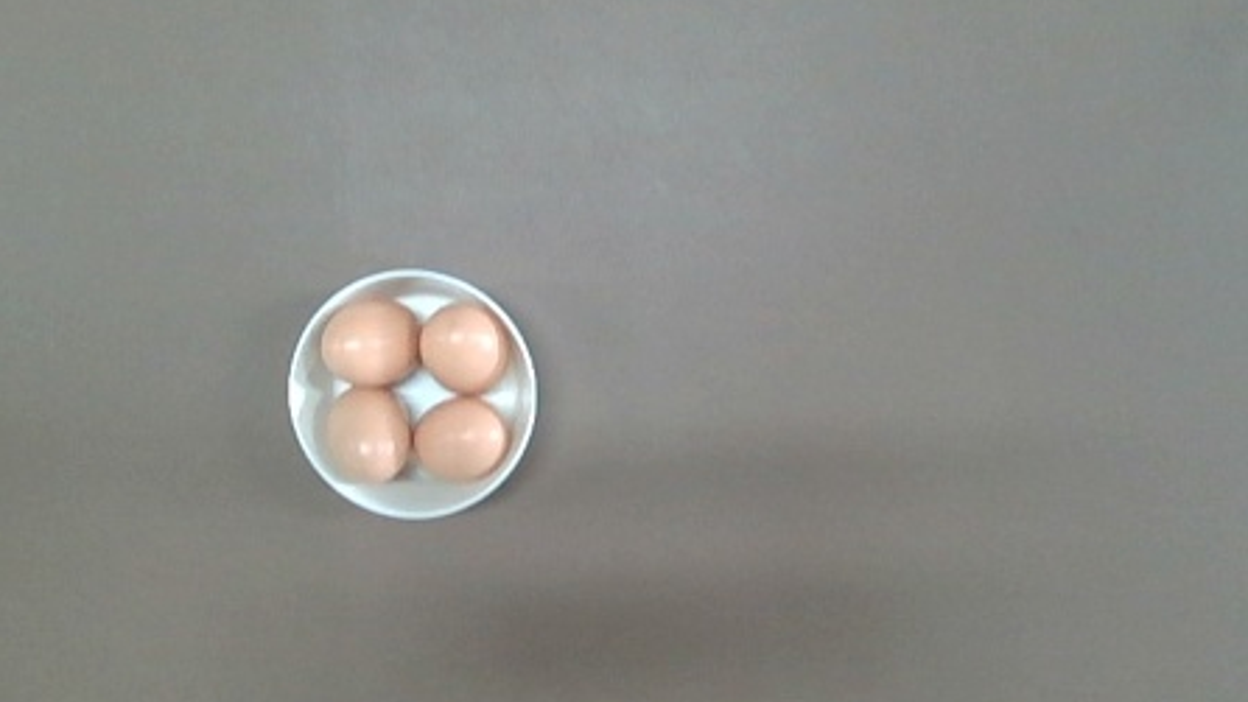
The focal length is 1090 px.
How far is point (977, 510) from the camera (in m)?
0.571
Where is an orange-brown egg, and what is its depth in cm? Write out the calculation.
Location: (463, 440)
Edges: (415, 439), (507, 439)
Size in the image = 507 − 415 = 92 px
Physical size ≈ 4.6 cm
Distance = focal length × physical size / size in the image = 1090 × 4.6 / 92 = 54.5 cm
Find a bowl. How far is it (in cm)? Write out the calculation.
Location: (415, 496)
Edges: (289, 394), (535, 394)
Size in the image = 535 − 289 = 246 px
Physical size ≈ 12.1 cm
Distance = focal length × physical size / size in the image = 1090 × 12.1 / 246 = 53.6 cm
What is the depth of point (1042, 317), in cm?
55.6
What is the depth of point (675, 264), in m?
0.555
